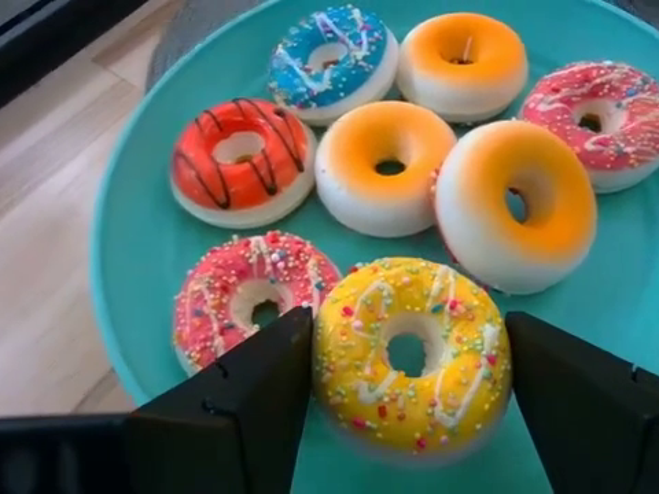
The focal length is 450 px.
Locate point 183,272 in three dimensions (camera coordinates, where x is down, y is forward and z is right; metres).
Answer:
(0.008, 0.143, -0.045)

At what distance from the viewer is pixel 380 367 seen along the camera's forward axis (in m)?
0.091

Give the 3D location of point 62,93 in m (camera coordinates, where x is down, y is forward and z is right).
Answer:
(-0.069, 0.212, -0.119)

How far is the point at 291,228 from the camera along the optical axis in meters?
0.153

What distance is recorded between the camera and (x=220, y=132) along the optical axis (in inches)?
6.01

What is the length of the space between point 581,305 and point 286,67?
129 millimetres

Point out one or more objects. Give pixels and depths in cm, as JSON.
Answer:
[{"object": "yellow donut", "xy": [342, 360], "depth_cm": 9.2}, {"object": "pink sprinkled donut", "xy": [247, 297], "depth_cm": 12.6}]

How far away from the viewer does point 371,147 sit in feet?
0.470

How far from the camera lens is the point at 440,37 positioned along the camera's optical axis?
16.3cm

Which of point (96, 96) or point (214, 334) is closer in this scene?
point (214, 334)

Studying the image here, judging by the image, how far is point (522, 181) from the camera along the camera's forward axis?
0.120 m

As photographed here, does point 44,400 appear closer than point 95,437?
No

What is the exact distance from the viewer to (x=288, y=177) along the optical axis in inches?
5.64

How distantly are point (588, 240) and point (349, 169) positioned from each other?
0.072 metres

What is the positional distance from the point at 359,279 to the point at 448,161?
0.144ft

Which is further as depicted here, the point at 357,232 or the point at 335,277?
the point at 357,232

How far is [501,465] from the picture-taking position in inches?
4.18

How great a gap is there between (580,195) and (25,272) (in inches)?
7.30
